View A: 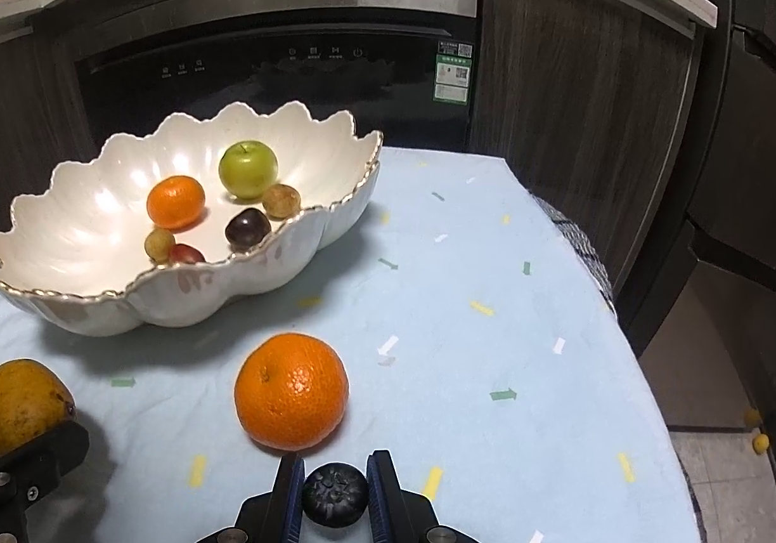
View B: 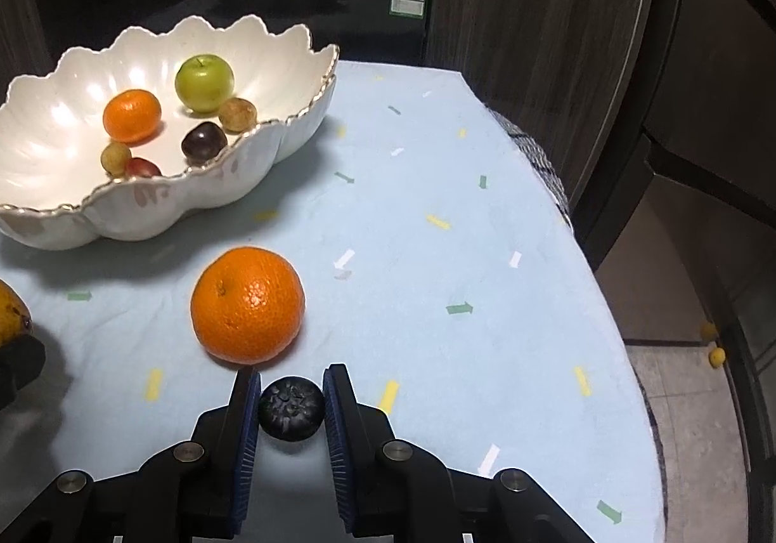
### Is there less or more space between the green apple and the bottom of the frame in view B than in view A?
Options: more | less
more

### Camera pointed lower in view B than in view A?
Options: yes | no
yes

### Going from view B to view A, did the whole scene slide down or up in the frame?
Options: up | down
down

